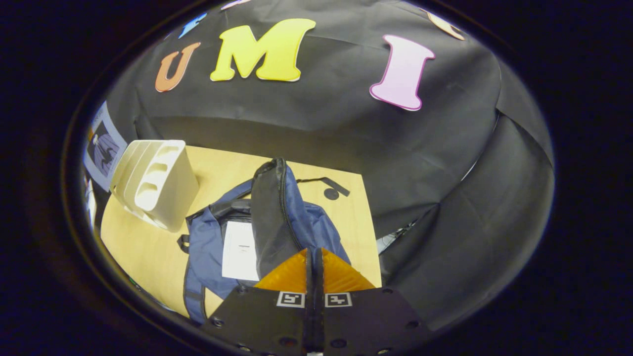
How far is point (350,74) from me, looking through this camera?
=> ~34.0 cm
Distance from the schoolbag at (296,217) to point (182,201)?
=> ~43.4 cm
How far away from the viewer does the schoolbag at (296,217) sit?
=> ~15.9 cm
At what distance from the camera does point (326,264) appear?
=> ~11.2 cm
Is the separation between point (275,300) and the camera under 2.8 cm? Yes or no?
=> No
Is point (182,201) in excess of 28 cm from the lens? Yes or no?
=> Yes
